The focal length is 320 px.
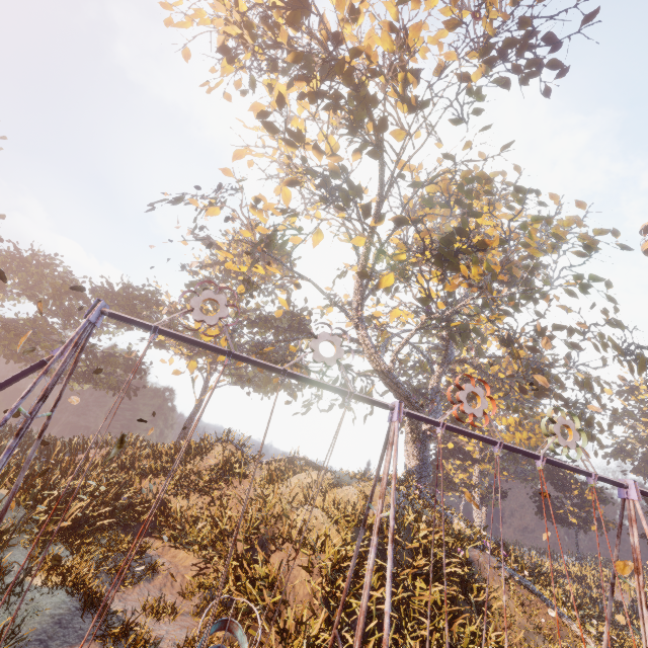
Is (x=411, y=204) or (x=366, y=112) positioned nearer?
(x=366, y=112)

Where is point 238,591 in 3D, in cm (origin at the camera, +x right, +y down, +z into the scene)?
(-272, 852, 1030)

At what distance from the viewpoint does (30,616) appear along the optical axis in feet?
23.0

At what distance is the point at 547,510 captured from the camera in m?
42.0

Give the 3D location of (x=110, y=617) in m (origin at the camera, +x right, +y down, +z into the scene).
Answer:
(-5.00, 6.88, 7.61)

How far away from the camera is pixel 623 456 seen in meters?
58.4

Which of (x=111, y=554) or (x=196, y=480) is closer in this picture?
(x=111, y=554)

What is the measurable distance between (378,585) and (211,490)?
30.7ft

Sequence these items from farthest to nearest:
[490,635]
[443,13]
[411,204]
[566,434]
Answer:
[566,434]
[411,204]
[443,13]
[490,635]

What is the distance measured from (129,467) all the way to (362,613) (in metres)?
17.6

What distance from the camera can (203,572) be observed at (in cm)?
1152

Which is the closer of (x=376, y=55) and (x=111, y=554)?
(x=111, y=554)

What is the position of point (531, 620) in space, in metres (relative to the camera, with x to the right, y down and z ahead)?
(7.99, 11.43, 12.51)

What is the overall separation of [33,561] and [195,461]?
9775mm

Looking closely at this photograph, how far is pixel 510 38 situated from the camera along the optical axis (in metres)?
12.1

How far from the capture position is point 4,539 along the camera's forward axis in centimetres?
957

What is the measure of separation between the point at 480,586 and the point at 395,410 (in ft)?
36.2

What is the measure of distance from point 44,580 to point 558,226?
2302 centimetres

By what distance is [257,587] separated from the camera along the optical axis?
33.9 ft

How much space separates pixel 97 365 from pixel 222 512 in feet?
90.4

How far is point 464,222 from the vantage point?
13609mm

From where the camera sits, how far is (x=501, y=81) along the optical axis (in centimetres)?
1129

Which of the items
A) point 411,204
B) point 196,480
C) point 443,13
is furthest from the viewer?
point 411,204
